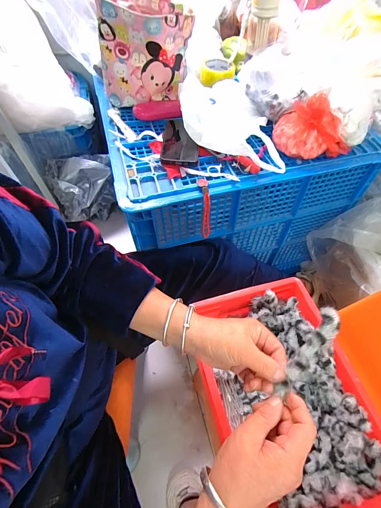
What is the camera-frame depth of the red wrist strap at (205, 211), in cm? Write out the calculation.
Edge pixels: (202, 178), (207, 236)
Physical size parallel to the image plane ≈ 12.4 cm
Size in pixels = sqrt((207 - 202)^2 + (236 - 178)^2) = 58 px
Focal length ≈ 260 px
Depth = focal length * physical size / size in pixels = 260 * 12.4 / 58 = 55.6 cm
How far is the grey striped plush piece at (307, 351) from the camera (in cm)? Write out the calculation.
Edge pixels: (336, 311), (280, 399)
Physical size parallel to the image plane ≈ 12.0 cm
Size in pixels = sqrt((336 - 280)^2 + (399 - 311)^2) = 104 px
Depth = focal length * physical size / size in pixels = 260 * 12.0 / 104 = 30.0 cm
